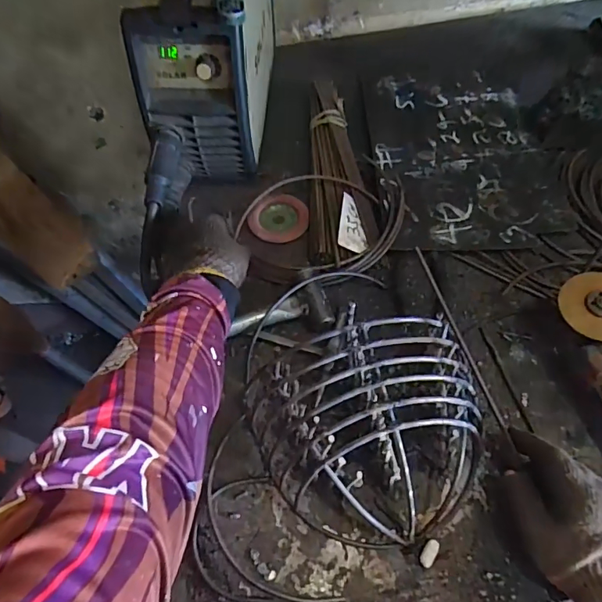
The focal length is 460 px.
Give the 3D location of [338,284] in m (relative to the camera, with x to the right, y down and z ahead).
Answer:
(0.048, -0.021, 0.581)

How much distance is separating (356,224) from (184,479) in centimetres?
40.7

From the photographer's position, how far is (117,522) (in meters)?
0.226

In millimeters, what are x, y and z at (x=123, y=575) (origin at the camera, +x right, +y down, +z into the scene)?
(-82, 127, 212)

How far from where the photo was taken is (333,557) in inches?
16.70

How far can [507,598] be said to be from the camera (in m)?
0.402

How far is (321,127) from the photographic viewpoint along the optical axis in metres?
0.685

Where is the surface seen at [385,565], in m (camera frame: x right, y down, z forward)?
(0.077, 0.241, 0.420)

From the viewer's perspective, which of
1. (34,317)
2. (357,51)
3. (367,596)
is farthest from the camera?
(34,317)

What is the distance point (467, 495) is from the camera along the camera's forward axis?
455 millimetres

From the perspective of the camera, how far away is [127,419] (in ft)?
0.936

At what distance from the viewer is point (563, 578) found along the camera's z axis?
14.82 inches

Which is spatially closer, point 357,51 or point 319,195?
point 319,195

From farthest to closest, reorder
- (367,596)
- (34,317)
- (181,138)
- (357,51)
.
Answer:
1. (34,317)
2. (357,51)
3. (181,138)
4. (367,596)

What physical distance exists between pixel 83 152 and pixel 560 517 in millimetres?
1064

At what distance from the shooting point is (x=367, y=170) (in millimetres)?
662

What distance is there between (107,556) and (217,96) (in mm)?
511

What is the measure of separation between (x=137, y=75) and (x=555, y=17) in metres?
0.798

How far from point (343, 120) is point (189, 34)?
265mm

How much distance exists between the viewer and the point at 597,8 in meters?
0.867

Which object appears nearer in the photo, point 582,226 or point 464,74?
point 582,226

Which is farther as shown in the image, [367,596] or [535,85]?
[535,85]

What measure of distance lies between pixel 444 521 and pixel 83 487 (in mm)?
344
